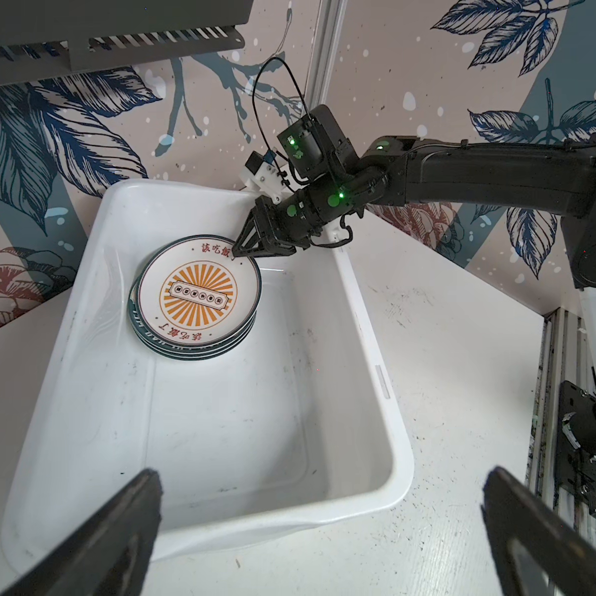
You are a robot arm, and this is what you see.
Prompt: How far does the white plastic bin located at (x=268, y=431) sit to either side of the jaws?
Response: Around 6 centimetres to the left.

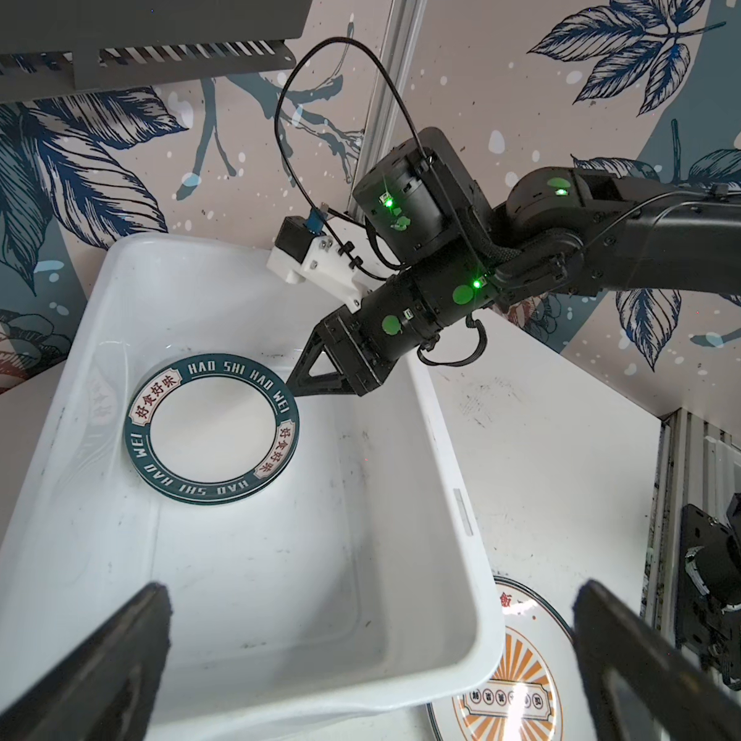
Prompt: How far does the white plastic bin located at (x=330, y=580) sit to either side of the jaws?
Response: Around 4 centimetres to the left.

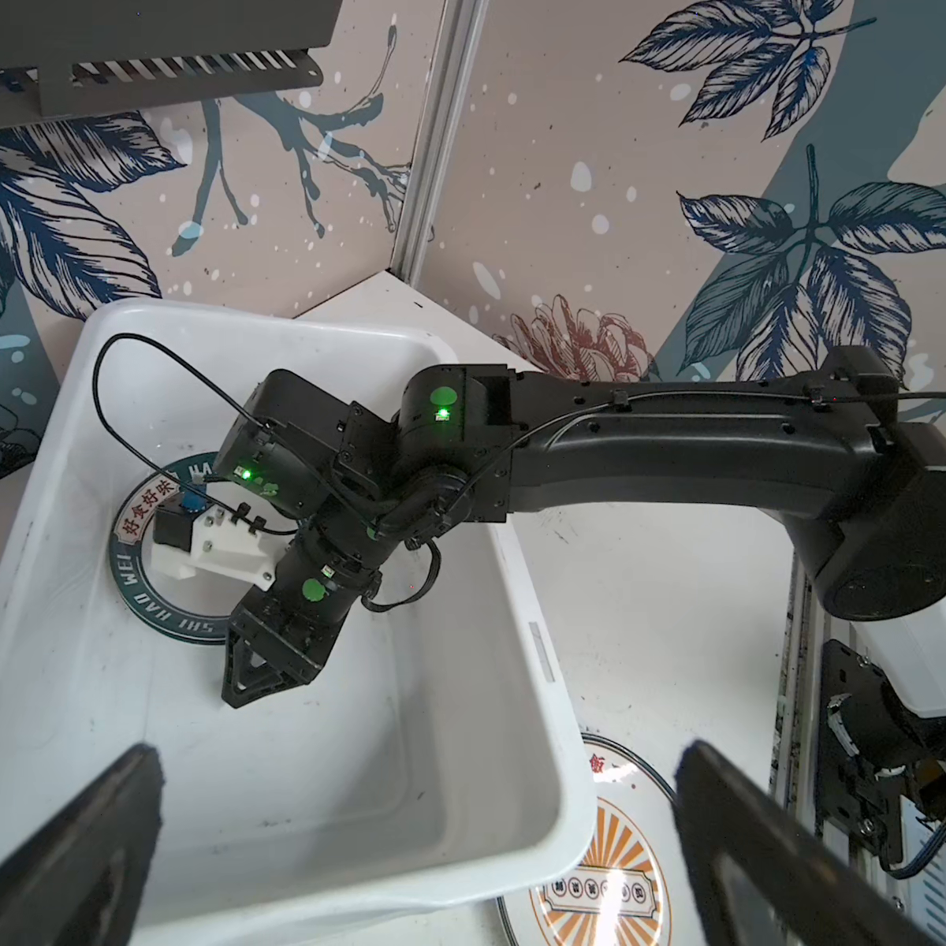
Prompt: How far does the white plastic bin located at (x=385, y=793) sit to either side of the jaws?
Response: Around 2 centimetres to the left.

